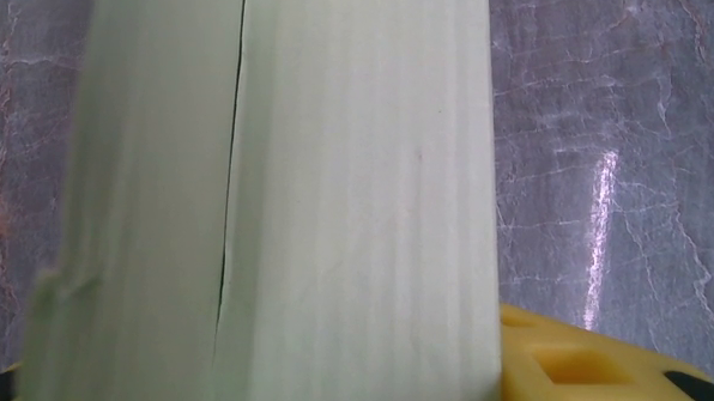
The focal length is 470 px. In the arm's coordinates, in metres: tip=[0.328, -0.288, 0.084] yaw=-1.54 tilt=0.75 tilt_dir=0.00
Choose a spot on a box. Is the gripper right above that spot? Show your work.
Box: at (362, 156)
Going straight down, the gripper lands at: (349, 317)
Error right in the image ≈ 0.002 m
Error up in the image ≈ 0.024 m
Image right, in the arm's axes = (cos(yaw), sin(yaw)) = (cos(-1.54), sin(-1.54)) = (0.031, -1.000)
Image up, in the arm's axes = (-sin(yaw), cos(yaw)) = (1.000, 0.031)
Move = error right × image right + error up × image up = 0.002 × (0.031, -1.000) + 0.024 × (1.000, 0.031) = (0.024, -0.001) m
New position = tip + move = (0.328, -0.288) + (0.024, -0.001) = (0.352, -0.289) m
Distance to move = √(0.024² + (-0.001)²) = 0.024 m
Lined up (within 0.02 m)? 0.024 ≥ 0.02, so no
